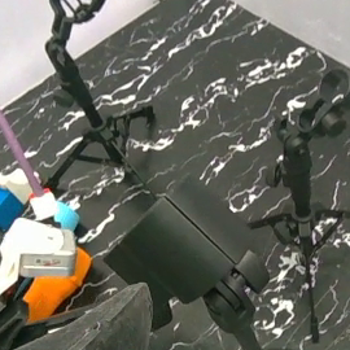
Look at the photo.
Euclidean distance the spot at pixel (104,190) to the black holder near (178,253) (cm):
48.7
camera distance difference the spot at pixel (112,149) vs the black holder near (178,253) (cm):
44.9
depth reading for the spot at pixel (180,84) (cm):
76.1
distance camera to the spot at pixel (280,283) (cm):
53.5
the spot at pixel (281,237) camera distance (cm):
49.8
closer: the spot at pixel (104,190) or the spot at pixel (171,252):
spot at pixel (171,252)
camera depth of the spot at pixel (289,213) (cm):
47.4
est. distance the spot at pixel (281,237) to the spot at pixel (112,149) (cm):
25.1
